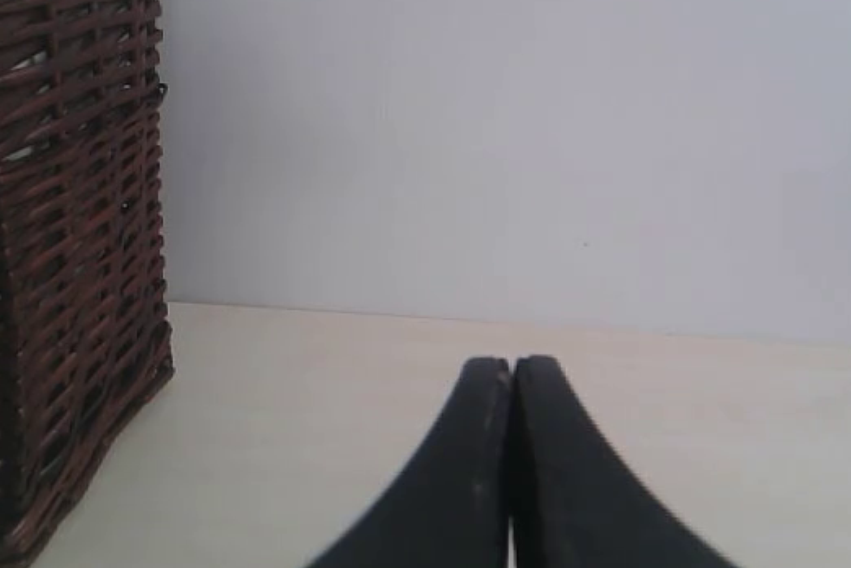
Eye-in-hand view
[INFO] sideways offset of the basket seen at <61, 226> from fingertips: 21.7 cm left
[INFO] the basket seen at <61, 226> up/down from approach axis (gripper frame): 8.1 cm down
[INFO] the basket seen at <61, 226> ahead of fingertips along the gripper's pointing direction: 27.0 cm
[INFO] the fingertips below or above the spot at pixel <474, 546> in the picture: above
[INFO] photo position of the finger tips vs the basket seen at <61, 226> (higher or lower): lower
